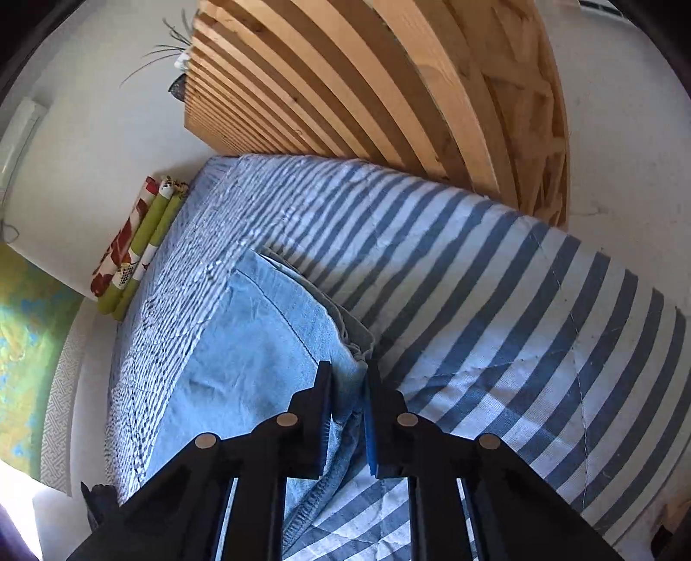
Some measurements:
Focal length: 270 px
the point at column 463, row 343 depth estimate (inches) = 5.5
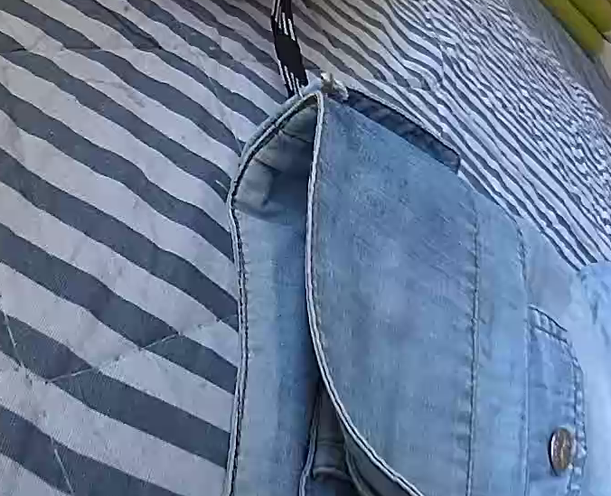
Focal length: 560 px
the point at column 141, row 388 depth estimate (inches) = 6.6
